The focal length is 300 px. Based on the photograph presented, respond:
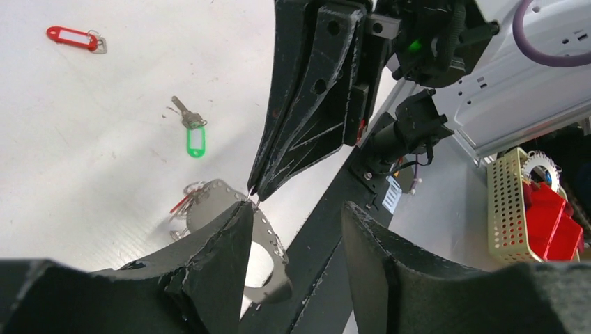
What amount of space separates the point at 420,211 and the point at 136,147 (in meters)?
0.493

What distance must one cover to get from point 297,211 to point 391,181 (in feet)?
0.729

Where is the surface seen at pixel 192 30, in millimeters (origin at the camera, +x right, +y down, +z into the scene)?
(-159, -208, 447)

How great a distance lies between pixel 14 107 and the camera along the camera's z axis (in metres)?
0.300

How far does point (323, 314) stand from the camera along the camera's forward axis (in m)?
0.389

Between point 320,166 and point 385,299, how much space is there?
1.369 ft

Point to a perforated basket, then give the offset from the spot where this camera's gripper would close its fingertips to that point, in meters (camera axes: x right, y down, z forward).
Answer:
[504,209], offset (0.456, 0.067, 0.514)

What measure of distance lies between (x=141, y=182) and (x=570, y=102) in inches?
31.32

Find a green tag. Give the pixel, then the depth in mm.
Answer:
(196,140), 389 mm

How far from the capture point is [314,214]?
44.5 cm

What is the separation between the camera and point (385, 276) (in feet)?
0.231

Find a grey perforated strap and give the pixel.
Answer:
(212,202)

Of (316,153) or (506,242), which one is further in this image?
(506,242)

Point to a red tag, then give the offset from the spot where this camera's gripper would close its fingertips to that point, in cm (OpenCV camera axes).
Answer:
[72, 37], offset (-26.3, -17.3, 19.9)

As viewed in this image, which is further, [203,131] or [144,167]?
[203,131]

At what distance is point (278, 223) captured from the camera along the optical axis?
1.331ft

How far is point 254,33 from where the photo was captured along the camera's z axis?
512 millimetres

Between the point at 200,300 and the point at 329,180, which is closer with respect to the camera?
the point at 200,300

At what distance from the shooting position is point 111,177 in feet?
1.057

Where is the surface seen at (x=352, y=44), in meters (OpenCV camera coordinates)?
(0.031, -0.073, 0.175)

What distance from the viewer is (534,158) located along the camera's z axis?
73.6cm
